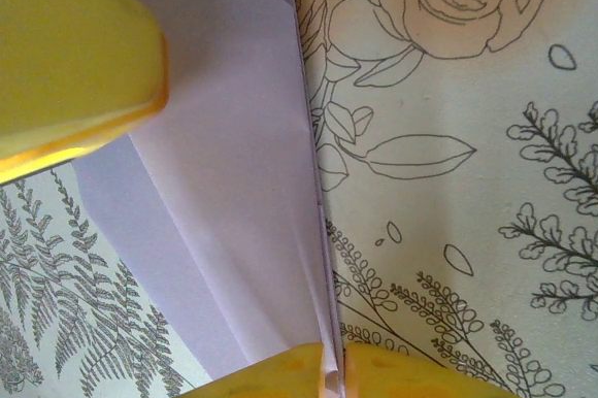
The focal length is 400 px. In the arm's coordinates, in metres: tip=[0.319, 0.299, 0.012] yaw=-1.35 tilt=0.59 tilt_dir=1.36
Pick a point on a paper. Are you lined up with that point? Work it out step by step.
Paper: at (493, 231)
Spot straight below the gripper: (338, 361)
Gap right in the image: about 0.032 m
Gap up in the image: about 0.035 m
Image right, in the arm's axes = (cos(yaw), sin(yaw)) = (cos(-1.35), sin(-1.35)) = (0.219, -0.976)
Image up, in the arm's axes = (-sin(yaw), cos(yaw)) = (0.976, 0.219)
Move = gap right * image right + gap up * image up = 0.032 * (0.219, -0.976) + 0.035 * (0.976, 0.219) = (0.041, -0.024) m
Target = tip + move = (0.319, 0.299) + (0.041, -0.024) = (0.360, 0.275) m
Length of the move = sqrt(0.041^2 + (-0.024)^2) = 0.048 m
Lined up (within 0.02 m)? 0.048 >= 0.02, so no
